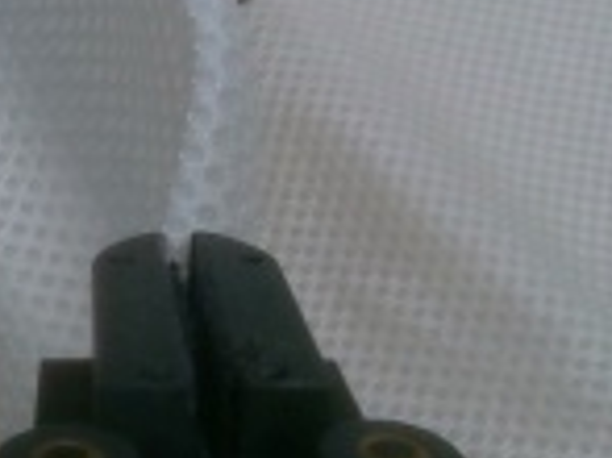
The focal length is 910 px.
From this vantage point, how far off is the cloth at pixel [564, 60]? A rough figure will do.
roughly 23 centimetres
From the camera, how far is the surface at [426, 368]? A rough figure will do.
roughly 19 centimetres
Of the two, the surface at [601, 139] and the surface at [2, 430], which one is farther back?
the surface at [601, 139]
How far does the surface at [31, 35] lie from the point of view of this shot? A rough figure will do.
roughly 17 centimetres
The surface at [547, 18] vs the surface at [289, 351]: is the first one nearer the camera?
no
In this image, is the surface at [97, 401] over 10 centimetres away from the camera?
no
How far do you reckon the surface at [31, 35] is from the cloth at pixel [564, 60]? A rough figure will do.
roughly 13 centimetres
